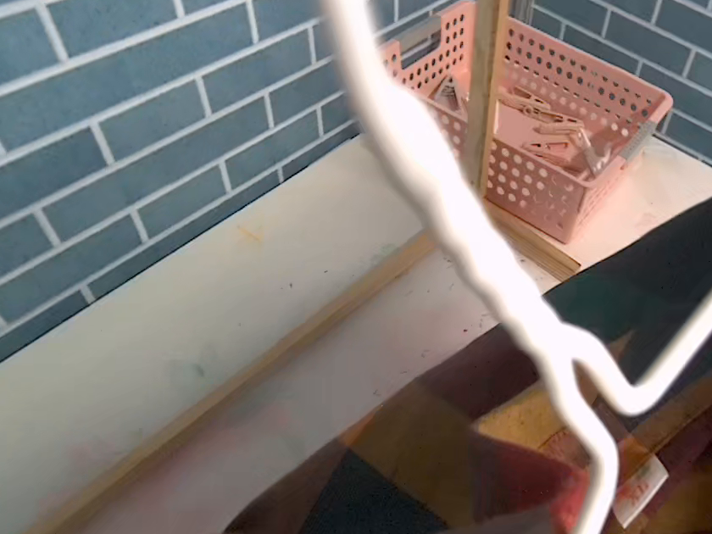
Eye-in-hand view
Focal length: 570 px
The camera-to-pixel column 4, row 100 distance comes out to 455 millimeters.
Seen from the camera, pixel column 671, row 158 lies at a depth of 651 millimeters.
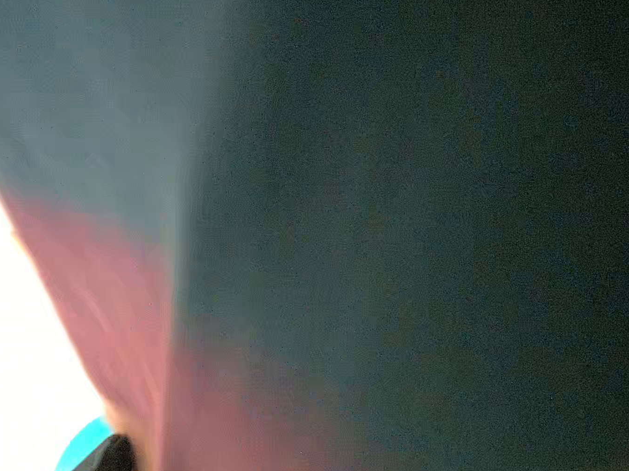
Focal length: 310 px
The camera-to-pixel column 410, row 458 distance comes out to 71 millimeters.
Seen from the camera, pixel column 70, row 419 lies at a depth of 208 millimeters.
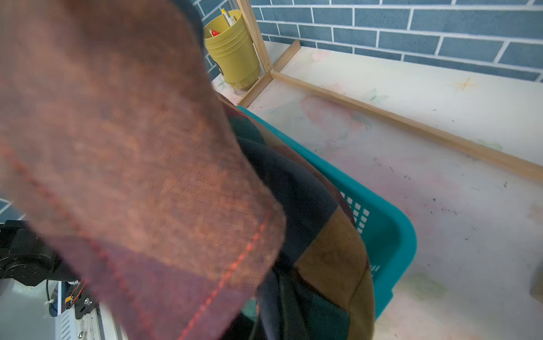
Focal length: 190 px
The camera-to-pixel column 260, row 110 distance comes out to 514 millimeters.
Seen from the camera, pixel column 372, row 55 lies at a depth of 489 millimeters.
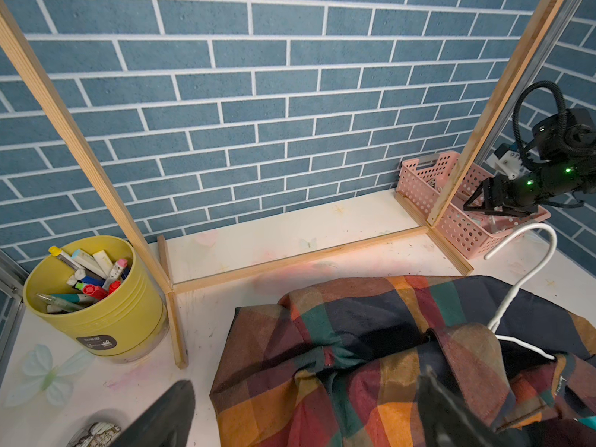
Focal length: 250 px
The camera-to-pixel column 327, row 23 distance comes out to 433 millimeters.
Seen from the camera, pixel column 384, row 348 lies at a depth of 268 millimeters.
